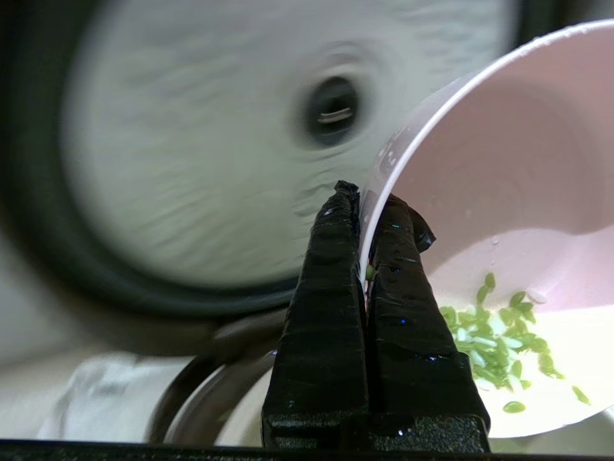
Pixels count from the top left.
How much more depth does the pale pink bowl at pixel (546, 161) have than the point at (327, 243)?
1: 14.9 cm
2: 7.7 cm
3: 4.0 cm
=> 3: 4.0 cm
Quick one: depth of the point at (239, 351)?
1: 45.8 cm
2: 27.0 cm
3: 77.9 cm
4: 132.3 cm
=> 2: 27.0 cm
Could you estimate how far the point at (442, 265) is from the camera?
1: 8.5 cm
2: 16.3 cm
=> 2: 16.3 cm
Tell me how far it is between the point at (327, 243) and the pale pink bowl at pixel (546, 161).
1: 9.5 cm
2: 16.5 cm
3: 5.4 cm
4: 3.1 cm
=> 1: 9.5 cm
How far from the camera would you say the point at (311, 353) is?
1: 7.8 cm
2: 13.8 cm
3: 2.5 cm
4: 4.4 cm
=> 1: 7.8 cm
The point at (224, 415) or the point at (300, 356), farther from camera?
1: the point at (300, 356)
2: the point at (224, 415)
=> 2: the point at (224, 415)
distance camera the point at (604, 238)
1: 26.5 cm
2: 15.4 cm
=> 2: 15.4 cm
